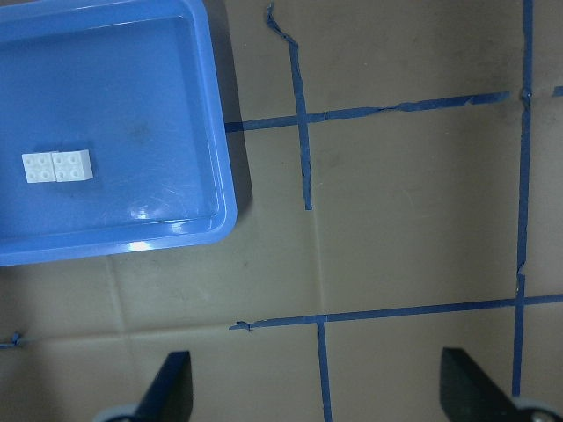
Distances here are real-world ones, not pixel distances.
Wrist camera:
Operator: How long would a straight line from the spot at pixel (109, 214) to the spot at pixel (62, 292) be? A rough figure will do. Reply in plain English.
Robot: The distance of the spot at pixel (109, 214) from the spot at pixel (62, 292) is about 0.12 metres.
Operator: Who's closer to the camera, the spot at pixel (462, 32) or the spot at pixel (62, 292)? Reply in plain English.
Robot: Between the spot at pixel (462, 32) and the spot at pixel (62, 292), the one more in the foreground is the spot at pixel (462, 32).
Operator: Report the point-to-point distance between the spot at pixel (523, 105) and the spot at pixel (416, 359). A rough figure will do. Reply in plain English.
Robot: Measured point to point, the spot at pixel (523, 105) and the spot at pixel (416, 359) are 0.32 metres apart.
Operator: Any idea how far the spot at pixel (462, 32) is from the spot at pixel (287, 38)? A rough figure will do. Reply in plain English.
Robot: The Euclidean distance from the spot at pixel (462, 32) to the spot at pixel (287, 38) measures 0.18 metres.
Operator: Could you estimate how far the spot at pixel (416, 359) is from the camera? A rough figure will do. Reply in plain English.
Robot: The estimated depth of the spot at pixel (416, 359) from the camera is 0.51 metres.
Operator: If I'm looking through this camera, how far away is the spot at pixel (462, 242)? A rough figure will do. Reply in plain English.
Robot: The depth of the spot at pixel (462, 242) is 0.47 metres.
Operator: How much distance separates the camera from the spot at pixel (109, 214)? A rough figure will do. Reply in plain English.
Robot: The estimated depth of the spot at pixel (109, 214) from the camera is 0.48 metres.
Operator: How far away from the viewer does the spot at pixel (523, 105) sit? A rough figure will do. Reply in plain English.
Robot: The spot at pixel (523, 105) is at a depth of 0.43 metres.
